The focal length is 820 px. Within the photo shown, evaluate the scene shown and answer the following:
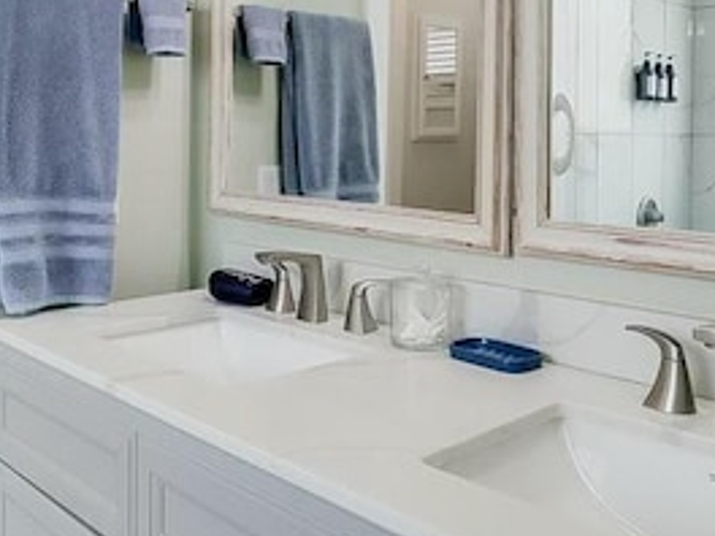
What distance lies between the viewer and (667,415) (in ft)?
3.49

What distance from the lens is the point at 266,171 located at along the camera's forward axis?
68.5 inches

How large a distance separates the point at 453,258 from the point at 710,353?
1.37ft

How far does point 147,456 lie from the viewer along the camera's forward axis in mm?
1120

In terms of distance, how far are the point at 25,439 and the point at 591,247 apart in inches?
38.6

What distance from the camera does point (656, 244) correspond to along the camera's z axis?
3.78 feet

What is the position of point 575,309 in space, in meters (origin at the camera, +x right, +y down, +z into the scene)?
(0.31, 0.05, 1.25)

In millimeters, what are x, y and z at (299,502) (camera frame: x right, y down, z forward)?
(-65, 243, 904)

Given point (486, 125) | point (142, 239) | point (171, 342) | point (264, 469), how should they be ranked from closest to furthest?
point (264, 469) → point (486, 125) → point (171, 342) → point (142, 239)

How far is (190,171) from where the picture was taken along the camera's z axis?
189cm

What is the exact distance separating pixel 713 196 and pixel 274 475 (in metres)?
0.68

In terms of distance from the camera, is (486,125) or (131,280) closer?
(486,125)

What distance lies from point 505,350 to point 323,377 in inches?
10.9

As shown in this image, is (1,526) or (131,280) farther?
(131,280)

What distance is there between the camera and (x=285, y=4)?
163 centimetres

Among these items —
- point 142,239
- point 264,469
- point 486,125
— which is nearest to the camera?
point 264,469

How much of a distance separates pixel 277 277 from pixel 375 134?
33cm

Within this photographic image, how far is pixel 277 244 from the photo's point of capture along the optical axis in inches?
67.5

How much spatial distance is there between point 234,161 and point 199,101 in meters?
0.19

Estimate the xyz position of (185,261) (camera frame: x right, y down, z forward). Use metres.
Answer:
(-0.41, -0.02, 1.92)

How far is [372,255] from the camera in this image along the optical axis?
1.53m

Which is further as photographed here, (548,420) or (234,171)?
(234,171)

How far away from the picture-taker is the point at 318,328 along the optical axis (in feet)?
4.86
